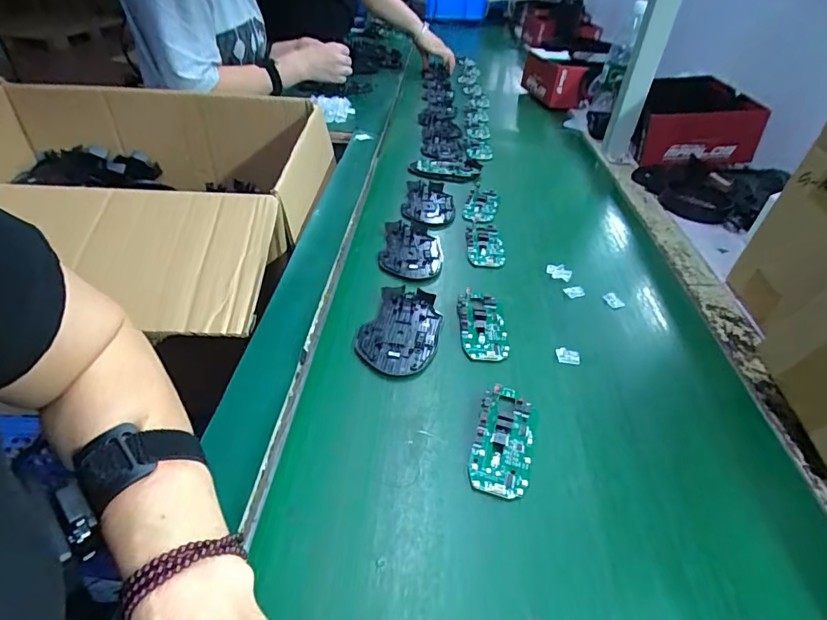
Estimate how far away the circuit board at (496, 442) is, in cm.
36.0
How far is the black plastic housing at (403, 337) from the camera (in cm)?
45.7
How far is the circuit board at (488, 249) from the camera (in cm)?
59.0
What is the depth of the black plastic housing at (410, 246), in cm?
56.5
